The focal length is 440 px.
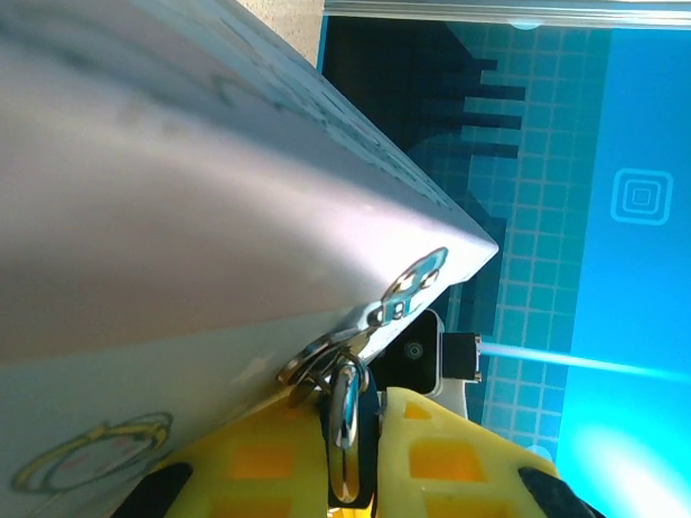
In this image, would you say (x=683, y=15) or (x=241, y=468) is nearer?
(x=241, y=468)

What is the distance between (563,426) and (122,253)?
72.3 cm

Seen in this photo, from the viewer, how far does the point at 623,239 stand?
614 millimetres

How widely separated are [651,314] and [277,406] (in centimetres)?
69.1

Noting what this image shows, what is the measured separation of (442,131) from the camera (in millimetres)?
653

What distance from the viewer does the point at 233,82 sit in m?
0.049

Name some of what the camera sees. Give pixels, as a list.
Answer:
- small metal hasp [420, 282]

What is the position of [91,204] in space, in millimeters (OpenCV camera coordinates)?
(-20, -4, 35)

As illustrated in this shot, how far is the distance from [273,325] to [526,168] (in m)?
0.651

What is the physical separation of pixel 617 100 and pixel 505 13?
20.3 cm

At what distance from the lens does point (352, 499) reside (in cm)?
7.3

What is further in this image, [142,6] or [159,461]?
[159,461]

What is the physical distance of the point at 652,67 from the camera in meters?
0.606

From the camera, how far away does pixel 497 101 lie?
2.100 ft

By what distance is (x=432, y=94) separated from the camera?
655 mm

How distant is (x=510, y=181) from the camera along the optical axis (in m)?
0.639

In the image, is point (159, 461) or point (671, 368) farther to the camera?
point (671, 368)

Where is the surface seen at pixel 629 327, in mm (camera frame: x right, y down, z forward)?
(405, 97, 614)
